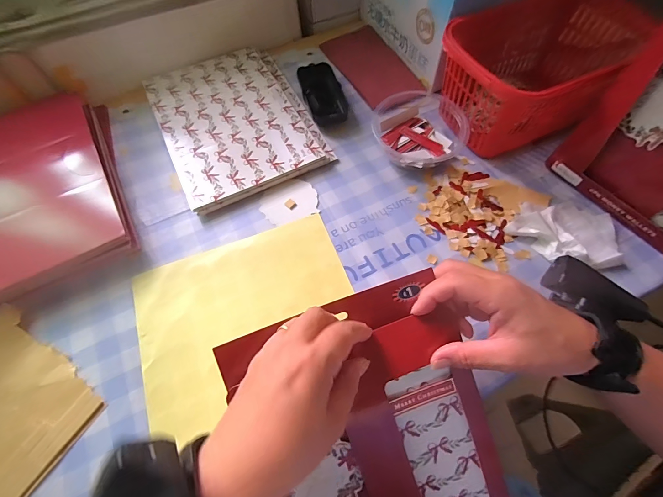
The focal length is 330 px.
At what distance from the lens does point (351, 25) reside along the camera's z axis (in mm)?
569

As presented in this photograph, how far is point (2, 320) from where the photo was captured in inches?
12.99

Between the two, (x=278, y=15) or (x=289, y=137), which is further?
(x=278, y=15)

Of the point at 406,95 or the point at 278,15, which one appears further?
the point at 278,15

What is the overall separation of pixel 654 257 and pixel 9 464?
65.6cm

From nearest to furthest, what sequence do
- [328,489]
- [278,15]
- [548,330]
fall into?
[548,330]
[328,489]
[278,15]

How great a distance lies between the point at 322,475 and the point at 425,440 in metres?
0.09

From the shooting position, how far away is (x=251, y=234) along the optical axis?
388mm

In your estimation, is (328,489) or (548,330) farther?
(328,489)

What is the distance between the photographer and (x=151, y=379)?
12.26 inches

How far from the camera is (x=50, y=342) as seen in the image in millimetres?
330

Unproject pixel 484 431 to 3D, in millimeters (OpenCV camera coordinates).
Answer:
(132, 158, 285)

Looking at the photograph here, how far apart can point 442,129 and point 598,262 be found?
24.6 centimetres

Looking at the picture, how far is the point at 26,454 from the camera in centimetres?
28.2

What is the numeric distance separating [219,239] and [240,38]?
1.191 ft

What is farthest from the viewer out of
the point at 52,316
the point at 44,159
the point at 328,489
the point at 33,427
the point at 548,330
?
the point at 44,159

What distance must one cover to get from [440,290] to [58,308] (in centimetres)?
38.0

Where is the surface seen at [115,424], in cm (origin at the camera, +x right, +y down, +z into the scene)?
(-19.4, 15.8, 29.6)

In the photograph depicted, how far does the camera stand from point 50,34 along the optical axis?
0.42 meters

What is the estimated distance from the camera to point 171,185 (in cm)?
42.3

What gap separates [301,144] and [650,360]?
39.3cm

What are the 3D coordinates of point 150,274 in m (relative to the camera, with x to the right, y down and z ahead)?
(-0.198, 0.029, 0.363)

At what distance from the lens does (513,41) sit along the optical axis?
17.54 inches
